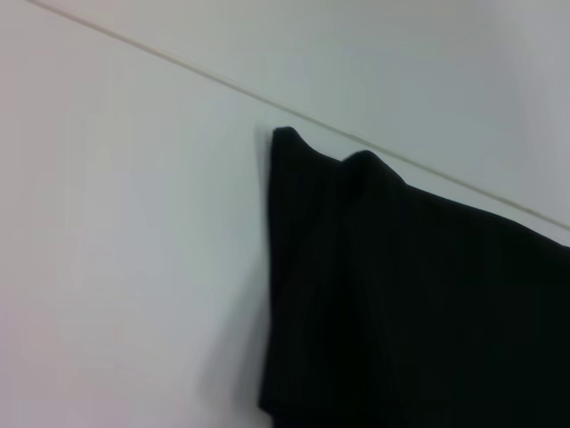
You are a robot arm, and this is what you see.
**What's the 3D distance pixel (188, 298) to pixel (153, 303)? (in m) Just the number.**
0.015

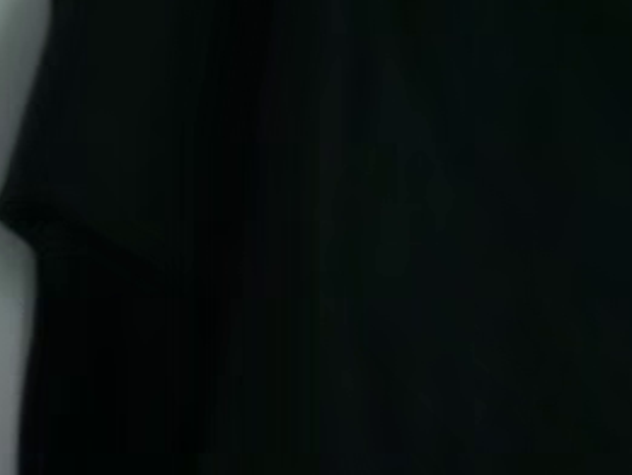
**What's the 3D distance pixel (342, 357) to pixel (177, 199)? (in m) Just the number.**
0.038

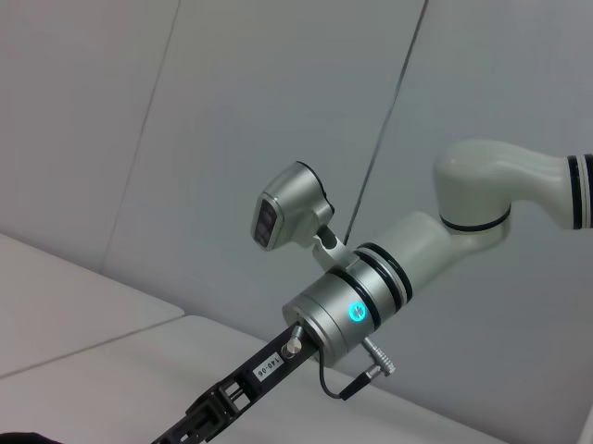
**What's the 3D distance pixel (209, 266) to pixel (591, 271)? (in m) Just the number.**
0.560

